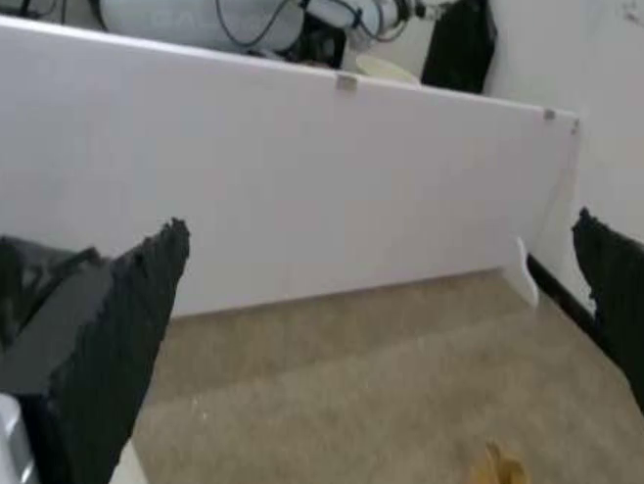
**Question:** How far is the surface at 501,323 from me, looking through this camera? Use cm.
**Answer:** Approximately 129.0 centimeters.

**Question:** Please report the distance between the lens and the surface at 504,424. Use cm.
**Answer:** Approximately 101.6 centimeters.

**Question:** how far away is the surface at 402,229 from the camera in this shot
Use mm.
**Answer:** Approximately 1155 millimeters.

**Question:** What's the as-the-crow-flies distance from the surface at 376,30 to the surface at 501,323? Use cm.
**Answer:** Approximately 68.8 centimeters.

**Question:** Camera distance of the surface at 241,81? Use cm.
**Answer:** Approximately 80.5 centimeters.

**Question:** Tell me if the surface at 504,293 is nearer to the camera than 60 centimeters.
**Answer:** No.

